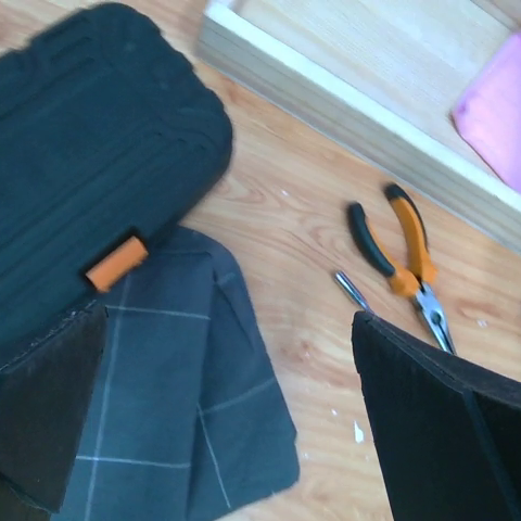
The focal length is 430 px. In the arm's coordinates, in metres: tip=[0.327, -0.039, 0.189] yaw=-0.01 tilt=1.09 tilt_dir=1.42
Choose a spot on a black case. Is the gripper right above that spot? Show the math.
Black case: pixel (28, 207)
Where the gripper would land: (174, 331)
Error right in the picture ≈ -0.090 m
Error up in the picture ≈ 0.062 m
Picture right, in the arm's axes = (cos(yaw), sin(yaw)) = (cos(-0.01), sin(-0.01)) = (1.000, -0.010)
Picture up, in the arm's axes = (-sin(yaw), cos(yaw)) = (0.010, 1.000)
Move = error right · picture right + error up · picture up = -0.090 · (1.000, -0.010) + 0.062 · (0.010, 1.000) = (-0.089, 0.063) m
Target = tip + move = (0.327, -0.039) + (-0.089, 0.063) = (0.238, 0.024) m
Length of the move = √((-0.089)² + 0.063²) = 0.109 m
Lined up (within 0.02 m)? 0.109 ≥ 0.02, so no
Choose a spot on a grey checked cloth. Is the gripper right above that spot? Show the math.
Grey checked cloth: pixel (191, 424)
Where the gripper would land: (174, 331)
Error right in the picture ≈ 0.015 m
Error up in the picture ≈ -0.060 m
Picture right, in the arm's axes = (cos(yaw), sin(yaw)) = (cos(-0.01), sin(-0.01)) = (1.000, -0.010)
Picture up, in the arm's axes = (-sin(yaw), cos(yaw)) = (0.010, 1.000)
Move = error right · picture right + error up · picture up = 0.015 · (1.000, -0.010) + (-0.060) · (0.010, 1.000) = (0.014, -0.060) m
Target = tip + move = (0.327, -0.039) + (0.014, -0.060) = (0.341, -0.099) m
Length of the move = √(0.014² + (-0.060)²) = 0.062 m
Lined up (within 0.02 m)? 0.062 ≥ 0.02, so no
